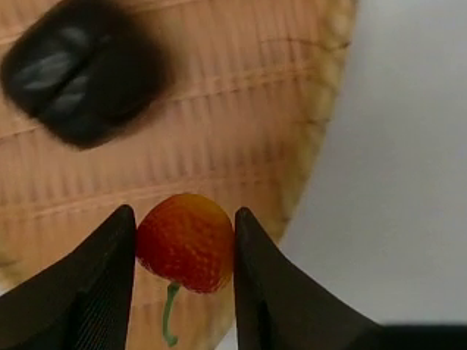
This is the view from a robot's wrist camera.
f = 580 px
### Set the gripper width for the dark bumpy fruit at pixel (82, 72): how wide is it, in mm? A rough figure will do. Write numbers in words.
fifty-one millimetres

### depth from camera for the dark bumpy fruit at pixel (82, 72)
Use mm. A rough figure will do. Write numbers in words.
two hundred three millimetres

